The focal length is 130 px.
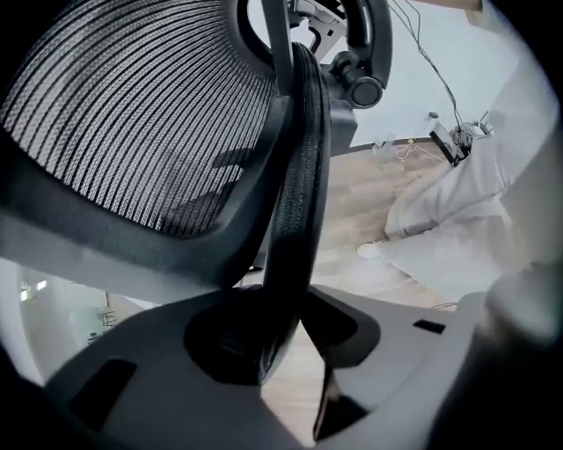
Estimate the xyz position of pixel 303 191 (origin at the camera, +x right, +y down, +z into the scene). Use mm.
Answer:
(12, -18, 72)

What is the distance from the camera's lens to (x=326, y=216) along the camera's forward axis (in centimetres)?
94.9

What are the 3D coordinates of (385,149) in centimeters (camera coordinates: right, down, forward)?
(92.8, -66.1, 91.9)

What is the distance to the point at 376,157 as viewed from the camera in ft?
3.06

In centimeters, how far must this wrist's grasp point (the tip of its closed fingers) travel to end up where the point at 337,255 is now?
86.5

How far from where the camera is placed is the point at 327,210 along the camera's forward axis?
3.138 ft

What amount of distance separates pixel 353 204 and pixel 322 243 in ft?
1.22

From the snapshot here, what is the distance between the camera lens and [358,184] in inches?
36.73

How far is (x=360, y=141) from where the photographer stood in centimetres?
90.2

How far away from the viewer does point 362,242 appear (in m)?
0.84

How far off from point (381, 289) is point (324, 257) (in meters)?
0.47

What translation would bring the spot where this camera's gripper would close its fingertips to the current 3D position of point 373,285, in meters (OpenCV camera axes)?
(0.618, 0.371, 0.647)

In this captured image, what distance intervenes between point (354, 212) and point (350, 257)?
331 mm

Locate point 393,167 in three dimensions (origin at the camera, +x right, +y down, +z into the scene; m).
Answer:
(0.941, -0.474, 0.875)

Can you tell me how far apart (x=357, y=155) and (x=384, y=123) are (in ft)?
1.15

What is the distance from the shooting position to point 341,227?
35.54 inches

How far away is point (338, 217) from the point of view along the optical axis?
0.93 meters

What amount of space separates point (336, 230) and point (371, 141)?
0.84 metres

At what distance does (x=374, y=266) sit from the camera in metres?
0.78

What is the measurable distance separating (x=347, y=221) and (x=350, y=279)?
16.10 inches
